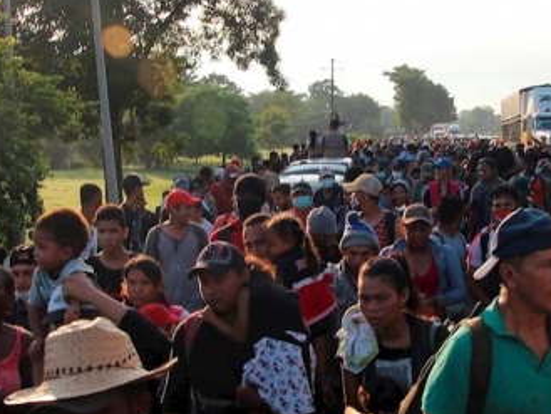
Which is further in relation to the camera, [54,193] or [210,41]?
[54,193]

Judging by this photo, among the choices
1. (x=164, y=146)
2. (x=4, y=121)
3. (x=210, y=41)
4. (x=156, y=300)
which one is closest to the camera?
(x=156, y=300)

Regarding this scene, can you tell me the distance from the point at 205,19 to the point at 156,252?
2778 centimetres

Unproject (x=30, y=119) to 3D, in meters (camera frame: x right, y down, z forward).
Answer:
(-3.73, -1.34, 17.40)

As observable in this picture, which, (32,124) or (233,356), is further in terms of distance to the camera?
(32,124)

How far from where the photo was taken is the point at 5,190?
15898 mm

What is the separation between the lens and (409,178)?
18490 mm

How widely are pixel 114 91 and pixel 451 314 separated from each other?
27.4 m

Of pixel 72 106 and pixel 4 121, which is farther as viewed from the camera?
pixel 72 106

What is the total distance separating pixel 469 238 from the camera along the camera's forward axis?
15375mm

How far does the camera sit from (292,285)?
6798mm

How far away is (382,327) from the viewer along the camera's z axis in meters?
5.15

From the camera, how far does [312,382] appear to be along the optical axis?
5.52 meters

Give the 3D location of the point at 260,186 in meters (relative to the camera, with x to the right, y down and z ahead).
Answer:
(-0.15, -0.20, 11.16)

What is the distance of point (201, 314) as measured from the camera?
5257mm

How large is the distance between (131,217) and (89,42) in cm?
2164

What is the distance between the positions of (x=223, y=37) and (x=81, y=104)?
13.5 meters

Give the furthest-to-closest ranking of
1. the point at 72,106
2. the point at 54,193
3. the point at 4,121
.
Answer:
the point at 54,193 > the point at 72,106 > the point at 4,121

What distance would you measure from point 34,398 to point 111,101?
31.8 m

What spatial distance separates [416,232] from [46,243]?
2.79 metres

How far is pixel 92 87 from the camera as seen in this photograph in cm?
3370

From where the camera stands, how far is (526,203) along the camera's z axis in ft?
41.7

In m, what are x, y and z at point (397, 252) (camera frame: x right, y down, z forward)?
(0.88, 0.33, 8.08)
